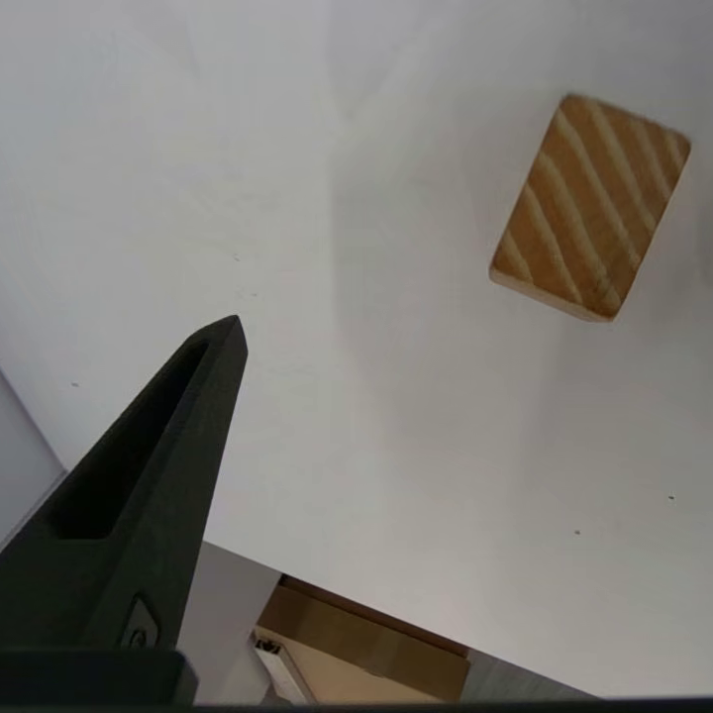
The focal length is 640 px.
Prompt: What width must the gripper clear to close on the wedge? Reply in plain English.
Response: Best guess: 1 inch.

